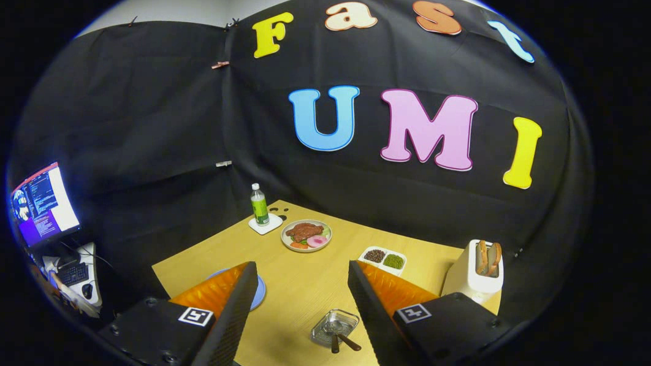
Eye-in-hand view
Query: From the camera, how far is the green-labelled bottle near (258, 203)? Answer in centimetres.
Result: about 80.0 cm
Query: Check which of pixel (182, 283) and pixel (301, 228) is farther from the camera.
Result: pixel (301, 228)
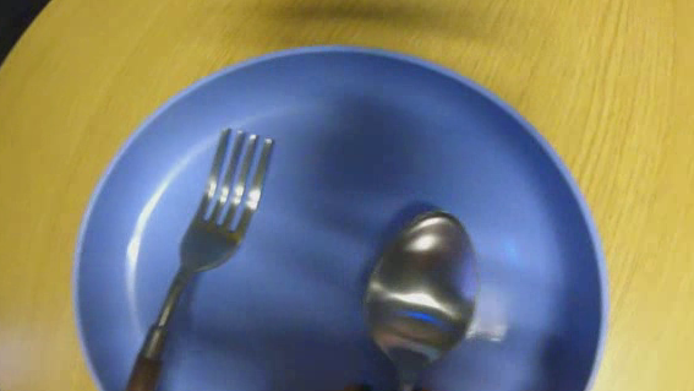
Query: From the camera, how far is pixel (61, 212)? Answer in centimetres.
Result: about 19.3 cm
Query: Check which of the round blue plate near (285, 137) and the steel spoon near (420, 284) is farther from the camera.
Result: the round blue plate
